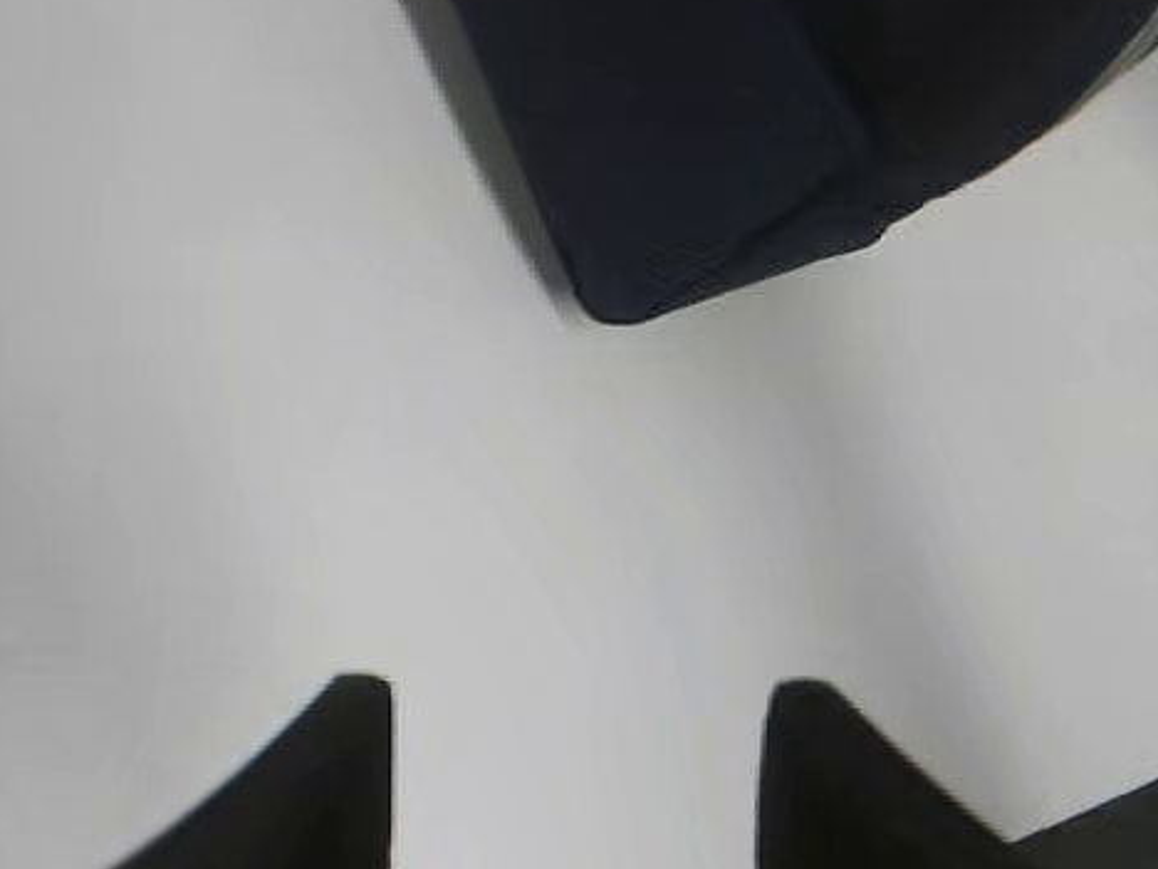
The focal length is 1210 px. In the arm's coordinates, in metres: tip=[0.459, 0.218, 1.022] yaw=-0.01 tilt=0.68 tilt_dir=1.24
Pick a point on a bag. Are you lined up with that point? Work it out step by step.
Bag: pixel (741, 120)
Where the gripper would land if it went straight down: (355, 810)
Error right in the image ≈ 0.092 m
Error up in the image ≈ 0.195 m
Image right, in the arm's axes = (cos(yaw), sin(yaw)) = (cos(-0.01), sin(-0.01)) = (1.000, -0.010)
Image up, in the arm's axes = (-sin(yaw), cos(yaw)) = (0.010, 1.000)
Move = error right × image right + error up × image up = 0.092 × (1.000, -0.010) + 0.195 × (0.010, 1.000) = (0.094, 0.194) m
New position = tip + move = (0.459, 0.218) + (0.094, 0.194) = (0.553, 0.412) m
Length of the move = √(0.094² + 0.194²) = 0.216 m
Lined up (within 0.02 m)? 0.216 ≥ 0.02, so no
